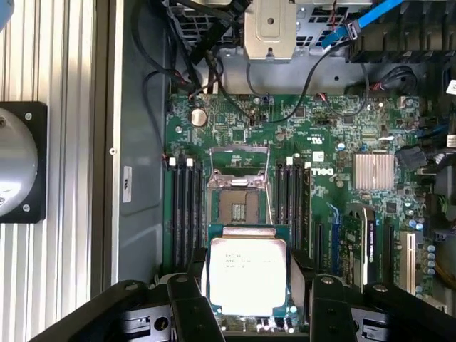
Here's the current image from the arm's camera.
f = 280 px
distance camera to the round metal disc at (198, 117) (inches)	13.5
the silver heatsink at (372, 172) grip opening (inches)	1.8
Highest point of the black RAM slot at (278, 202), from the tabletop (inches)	1.0
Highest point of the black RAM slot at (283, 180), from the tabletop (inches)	0.7
